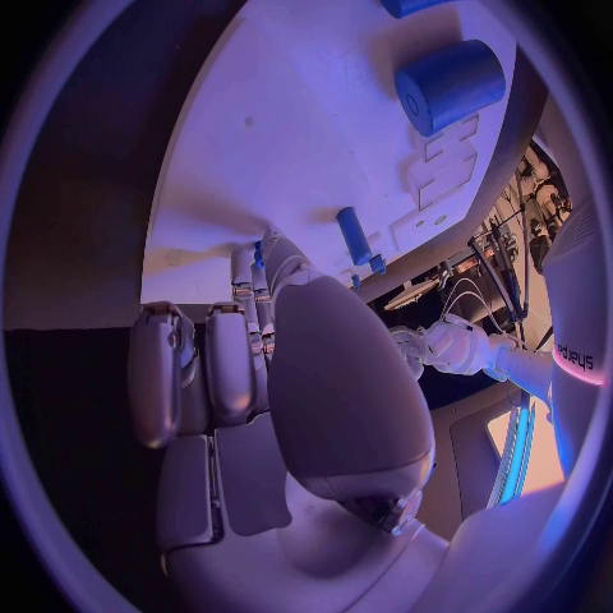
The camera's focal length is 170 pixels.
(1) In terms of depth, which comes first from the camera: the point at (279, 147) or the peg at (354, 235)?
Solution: The point at (279, 147).
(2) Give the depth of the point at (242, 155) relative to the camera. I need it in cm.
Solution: 7.1 cm.
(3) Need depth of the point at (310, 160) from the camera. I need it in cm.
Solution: 8.9 cm.
